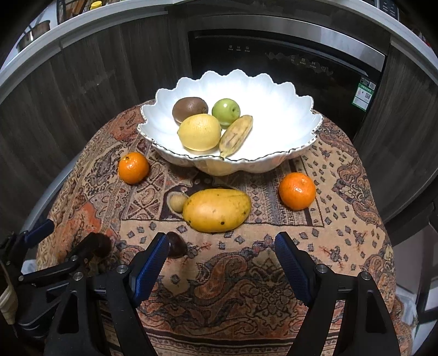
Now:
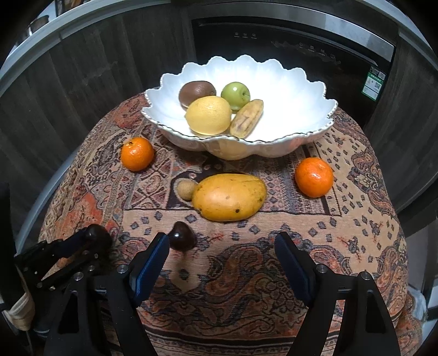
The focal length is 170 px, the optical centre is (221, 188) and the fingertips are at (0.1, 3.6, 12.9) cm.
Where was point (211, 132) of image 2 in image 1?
[202, 148]
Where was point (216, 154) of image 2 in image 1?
[204, 170]
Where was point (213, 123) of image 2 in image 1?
[203, 140]
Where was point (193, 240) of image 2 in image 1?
[184, 248]
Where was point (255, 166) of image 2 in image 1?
[242, 181]
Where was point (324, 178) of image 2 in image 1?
[305, 192]
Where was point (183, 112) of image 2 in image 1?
[176, 127]
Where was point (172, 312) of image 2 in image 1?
[165, 313]
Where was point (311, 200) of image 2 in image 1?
[295, 212]
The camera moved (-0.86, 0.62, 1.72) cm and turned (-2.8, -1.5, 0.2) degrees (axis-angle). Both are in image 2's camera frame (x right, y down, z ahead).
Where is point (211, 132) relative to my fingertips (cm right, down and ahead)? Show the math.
Same point in image 1: (202, 148)
Lens distortion: small
Without the rotation = (202, 148) rotated by (2.8, 1.5, -0.2) degrees = (206, 139)
Parallax in y = 139 - 132 = 7 px, too small to triangulate
Depth by eye ≈ 21.4 cm
Right of the camera ≈ -1.3 cm
Down from the camera ≈ -7.3 cm
From the fingertips = (right, down, depth) - fingertips = (-1.3, -7.3, 21.4) - (0.1, 3.6, 12.9) = (-1.4, -10.9, 8.5) cm
Would the fingertips close on that exact spot? no
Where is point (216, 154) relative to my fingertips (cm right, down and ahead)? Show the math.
Same point in image 1: (204, 170)
Lens distortion: small
Without the rotation = (204, 170) rotated by (2.8, 1.5, -0.2) degrees = (208, 162)
Parallax in x = 208 - 216 = -8 px, too small to triangulate
Depth by eye ≈ 17.2 cm
Right of the camera = (x - centre x) * depth / focal length = (216 - 221) * 17.2 / 170 = -0.5 cm
Down from the camera = (y - centre y) * depth / focal length = (154 - 188) * 17.2 / 170 = -3.4 cm
From the fingertips = (right, down, depth) - fingertips = (-0.5, -3.4, 17.2) - (0.1, 3.6, 12.9) = (-0.6, -7.0, 4.3) cm
Would the fingertips close on that exact spot? no
